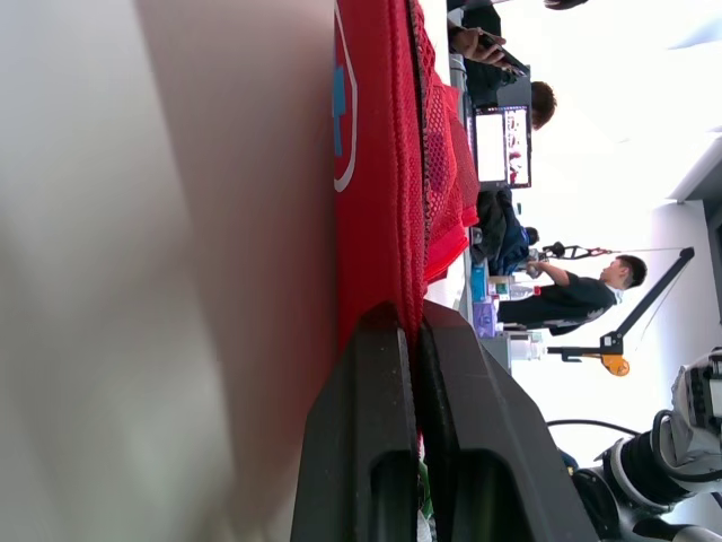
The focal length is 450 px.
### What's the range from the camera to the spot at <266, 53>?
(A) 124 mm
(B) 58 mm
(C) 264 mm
A

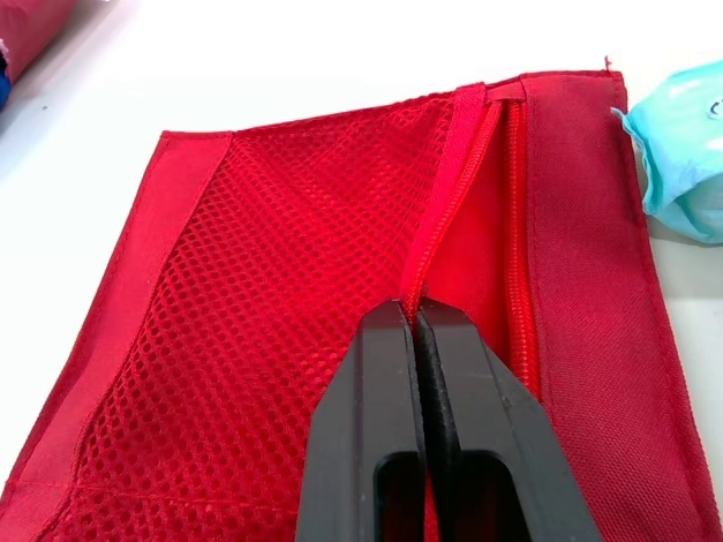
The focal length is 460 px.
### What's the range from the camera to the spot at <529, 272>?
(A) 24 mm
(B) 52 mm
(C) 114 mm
C

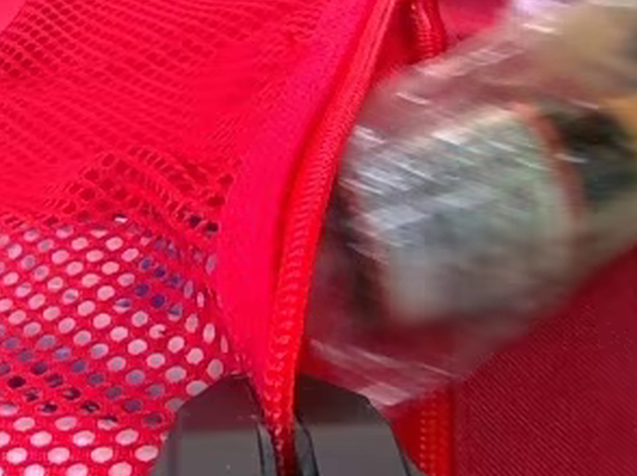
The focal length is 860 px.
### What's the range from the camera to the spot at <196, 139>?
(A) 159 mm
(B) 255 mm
A

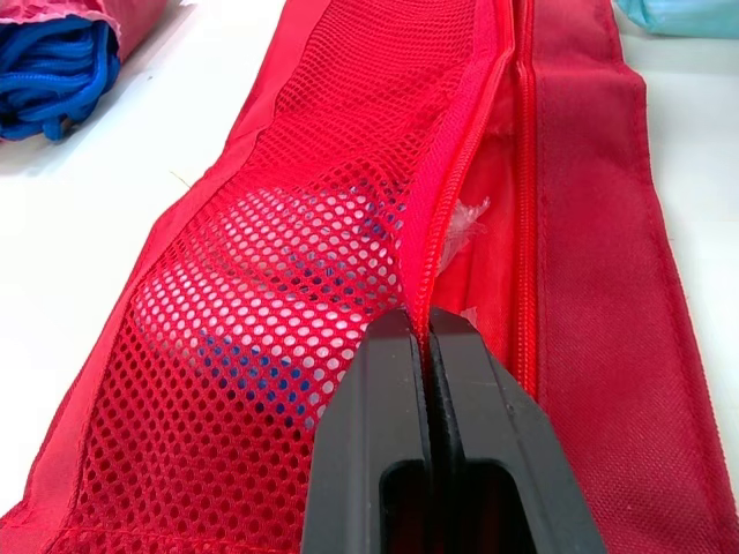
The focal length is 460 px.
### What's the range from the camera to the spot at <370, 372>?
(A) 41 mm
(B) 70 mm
B

